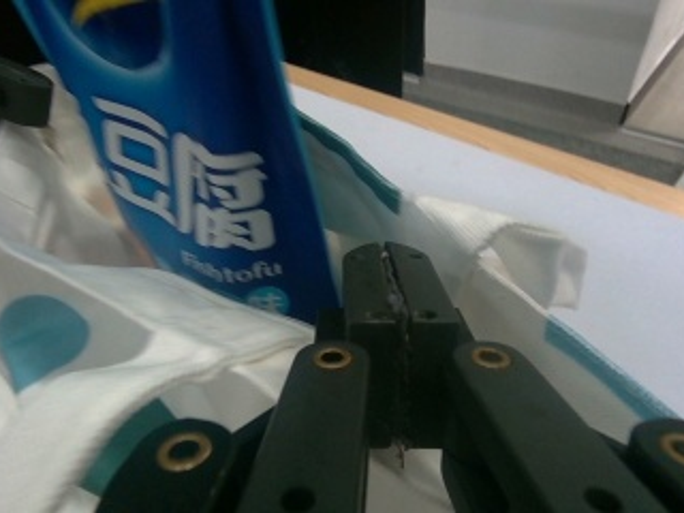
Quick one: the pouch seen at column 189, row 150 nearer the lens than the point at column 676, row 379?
Yes.
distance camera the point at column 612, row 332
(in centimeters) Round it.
25 cm.
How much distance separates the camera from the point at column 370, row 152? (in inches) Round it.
16 in.
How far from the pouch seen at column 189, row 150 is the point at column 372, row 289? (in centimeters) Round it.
7 cm.
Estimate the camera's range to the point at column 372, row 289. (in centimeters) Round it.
9 cm.
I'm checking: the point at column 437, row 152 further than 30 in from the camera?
No.
